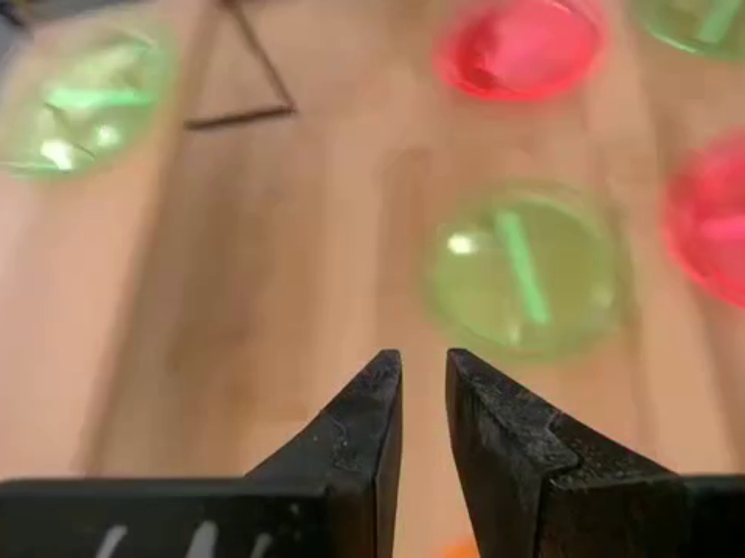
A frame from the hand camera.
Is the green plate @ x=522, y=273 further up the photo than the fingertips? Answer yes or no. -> Yes.
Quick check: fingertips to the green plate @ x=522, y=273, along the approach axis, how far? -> Moving straight along its axis, the tool tip reaches the level of the green plate @ x=522, y=273 after 27.8 centimeters.
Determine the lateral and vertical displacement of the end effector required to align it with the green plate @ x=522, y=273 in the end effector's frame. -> The in-plane displacement from the gripper axis to the green plate @ x=522, y=273 amounts to 9.6 centimeters to the right and 7.2 centimeters down.
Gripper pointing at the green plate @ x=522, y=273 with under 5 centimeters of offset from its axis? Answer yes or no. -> no
